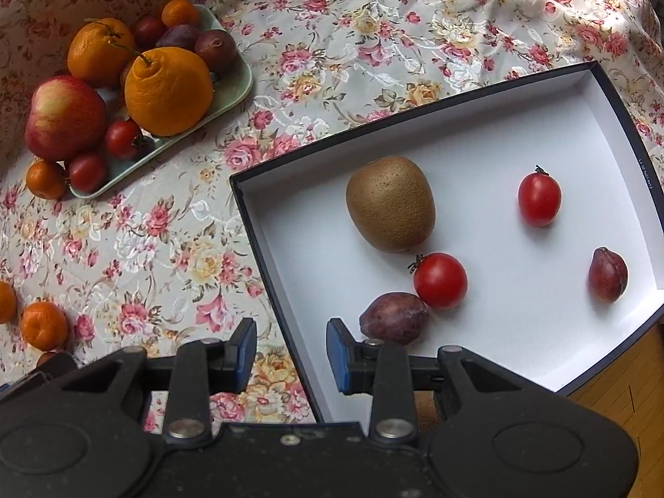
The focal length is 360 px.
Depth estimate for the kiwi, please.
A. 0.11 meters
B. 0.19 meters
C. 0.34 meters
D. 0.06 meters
B.
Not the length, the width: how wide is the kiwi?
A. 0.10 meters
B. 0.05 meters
B.
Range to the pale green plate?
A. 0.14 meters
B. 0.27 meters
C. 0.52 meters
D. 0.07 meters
B.
